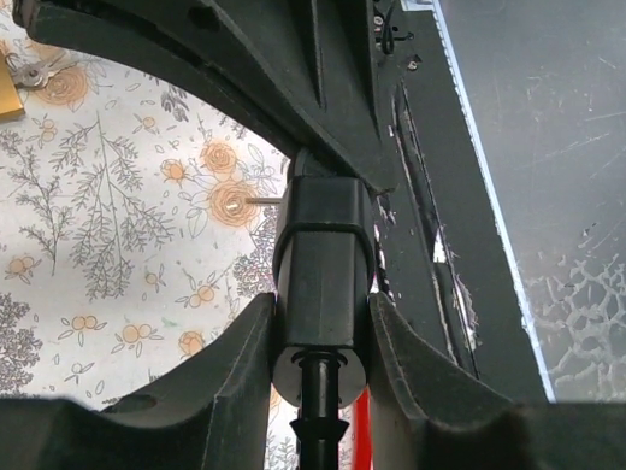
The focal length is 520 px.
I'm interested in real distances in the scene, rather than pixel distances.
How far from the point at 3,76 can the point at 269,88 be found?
33.9 cm

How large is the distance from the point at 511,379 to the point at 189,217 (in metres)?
0.297

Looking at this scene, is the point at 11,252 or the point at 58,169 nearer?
the point at 11,252

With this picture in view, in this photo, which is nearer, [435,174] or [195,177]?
[195,177]

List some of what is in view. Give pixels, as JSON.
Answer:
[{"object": "cable lock", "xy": [324, 253]}]

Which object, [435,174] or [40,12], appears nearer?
[40,12]

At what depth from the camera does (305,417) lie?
4.58 inches

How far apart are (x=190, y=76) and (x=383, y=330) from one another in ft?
0.342

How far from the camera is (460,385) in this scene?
0.270ft

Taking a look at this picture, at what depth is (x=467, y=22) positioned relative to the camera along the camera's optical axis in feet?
1.767

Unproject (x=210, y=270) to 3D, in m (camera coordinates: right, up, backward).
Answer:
(-0.080, -0.028, -0.406)

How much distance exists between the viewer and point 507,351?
0.436 metres

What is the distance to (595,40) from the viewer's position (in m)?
0.575

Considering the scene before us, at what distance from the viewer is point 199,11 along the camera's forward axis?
0.474 feet

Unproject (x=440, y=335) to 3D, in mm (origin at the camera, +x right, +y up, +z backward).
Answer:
(107, -84, -430)

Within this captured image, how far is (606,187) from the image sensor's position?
51.4 cm

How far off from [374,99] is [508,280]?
32.9 centimetres

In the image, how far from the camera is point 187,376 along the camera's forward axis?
8.8cm
